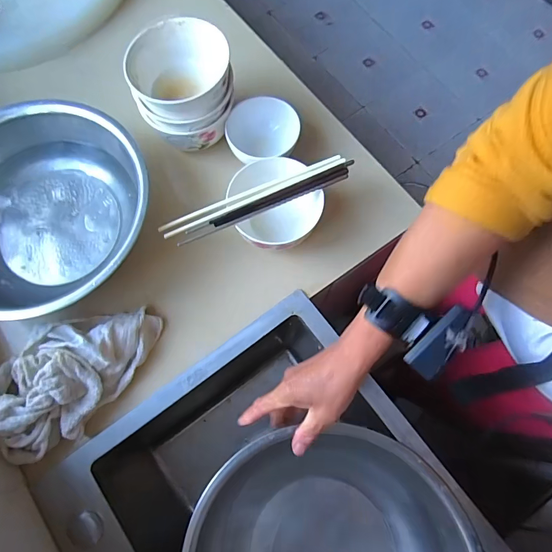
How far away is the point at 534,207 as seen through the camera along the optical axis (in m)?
0.300

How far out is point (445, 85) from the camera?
1484mm

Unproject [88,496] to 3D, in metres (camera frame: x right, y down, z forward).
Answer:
(-0.215, 0.252, 0.396)

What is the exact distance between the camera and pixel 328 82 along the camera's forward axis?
1485 millimetres

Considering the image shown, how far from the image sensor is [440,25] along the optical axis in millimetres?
1563

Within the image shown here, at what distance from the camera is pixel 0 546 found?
1.050 ft

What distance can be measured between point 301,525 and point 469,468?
1.960ft

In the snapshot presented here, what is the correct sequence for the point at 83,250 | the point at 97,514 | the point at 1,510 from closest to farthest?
1. the point at 1,510
2. the point at 97,514
3. the point at 83,250

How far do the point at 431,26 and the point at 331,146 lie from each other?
1360 millimetres

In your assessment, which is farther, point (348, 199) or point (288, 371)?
point (348, 199)

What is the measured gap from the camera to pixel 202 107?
46.3 cm

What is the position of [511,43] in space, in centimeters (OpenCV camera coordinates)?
(88.8, -87.3, 155.4)

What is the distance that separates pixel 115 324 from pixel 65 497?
20.3 cm

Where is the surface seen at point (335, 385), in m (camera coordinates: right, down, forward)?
(0.057, 0.108, 0.361)

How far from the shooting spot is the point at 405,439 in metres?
0.422

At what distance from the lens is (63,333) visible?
1.389 ft

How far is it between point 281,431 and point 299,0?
173.4 centimetres

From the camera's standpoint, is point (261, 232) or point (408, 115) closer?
point (261, 232)

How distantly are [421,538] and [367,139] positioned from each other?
124.9 cm

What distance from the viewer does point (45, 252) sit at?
19.12 inches

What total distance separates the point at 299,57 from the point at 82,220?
129.4cm

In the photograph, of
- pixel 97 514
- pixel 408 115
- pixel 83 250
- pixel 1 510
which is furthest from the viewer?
pixel 408 115

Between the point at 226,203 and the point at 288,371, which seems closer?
the point at 288,371
